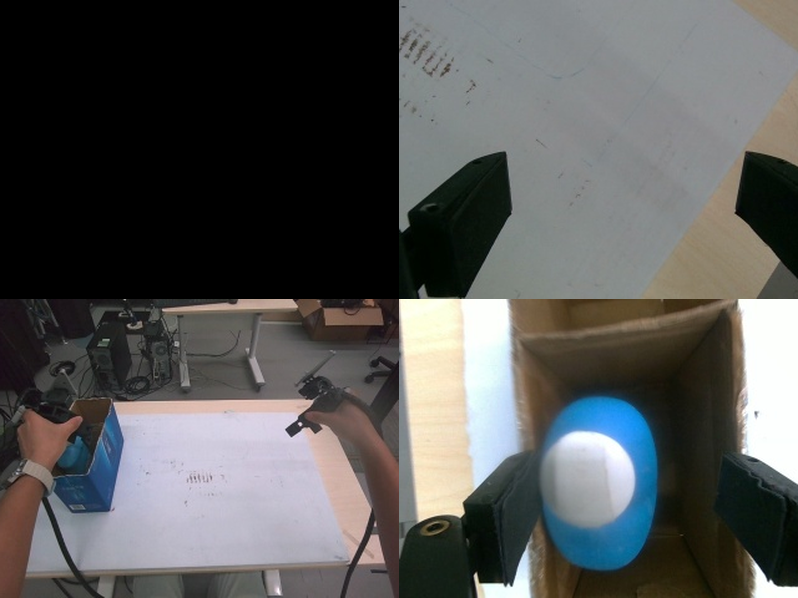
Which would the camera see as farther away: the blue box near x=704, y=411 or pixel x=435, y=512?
Pixel x=435, y=512.
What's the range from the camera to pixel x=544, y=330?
Approximately 0.168 metres.
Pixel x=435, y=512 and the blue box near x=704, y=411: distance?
Approximately 0.325 metres.
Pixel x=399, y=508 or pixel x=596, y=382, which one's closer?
Pixel x=596, y=382.
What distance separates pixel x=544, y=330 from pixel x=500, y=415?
Approximately 0.159 metres.
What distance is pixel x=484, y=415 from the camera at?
Approximately 0.306 metres.
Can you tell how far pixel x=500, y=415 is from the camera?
Approximately 0.303 metres.
